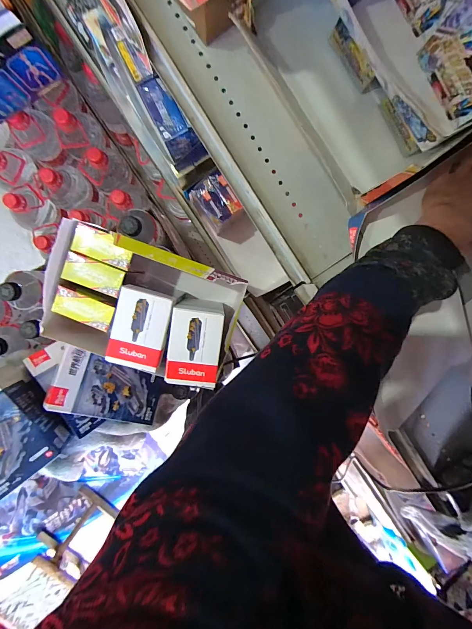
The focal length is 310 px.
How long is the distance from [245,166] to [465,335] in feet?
1.102

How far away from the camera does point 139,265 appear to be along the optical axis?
488 millimetres

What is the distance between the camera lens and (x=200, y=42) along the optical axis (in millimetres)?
333

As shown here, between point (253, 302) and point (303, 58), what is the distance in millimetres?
403

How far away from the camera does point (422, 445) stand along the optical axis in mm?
410

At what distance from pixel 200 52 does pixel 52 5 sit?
0.489m

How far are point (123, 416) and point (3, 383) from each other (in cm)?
15.5

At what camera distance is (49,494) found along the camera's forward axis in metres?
1.225

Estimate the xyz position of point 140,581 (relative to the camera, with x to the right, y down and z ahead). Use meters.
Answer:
(-0.039, 0.108, 0.125)

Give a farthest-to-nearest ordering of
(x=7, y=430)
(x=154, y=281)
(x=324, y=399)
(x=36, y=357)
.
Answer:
(x=154, y=281) → (x=36, y=357) → (x=7, y=430) → (x=324, y=399)

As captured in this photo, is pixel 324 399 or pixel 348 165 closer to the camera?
pixel 324 399

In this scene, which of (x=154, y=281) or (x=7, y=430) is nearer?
(x=7, y=430)

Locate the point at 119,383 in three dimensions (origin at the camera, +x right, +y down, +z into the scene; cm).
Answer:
(-16.4, 9.7, 43.1)

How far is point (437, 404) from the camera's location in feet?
1.306

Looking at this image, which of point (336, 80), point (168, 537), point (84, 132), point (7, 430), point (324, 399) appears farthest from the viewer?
point (84, 132)

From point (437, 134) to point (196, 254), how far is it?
0.806m

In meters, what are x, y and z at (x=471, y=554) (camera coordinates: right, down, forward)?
(0.289, 0.296, 0.378)

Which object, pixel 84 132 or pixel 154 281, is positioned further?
pixel 84 132

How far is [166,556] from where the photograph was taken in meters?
0.132

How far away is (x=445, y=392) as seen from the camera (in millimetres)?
392

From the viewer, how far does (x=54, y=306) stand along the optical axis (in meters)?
0.383

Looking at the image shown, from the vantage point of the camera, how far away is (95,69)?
598 millimetres

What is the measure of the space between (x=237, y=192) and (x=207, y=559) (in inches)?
13.96
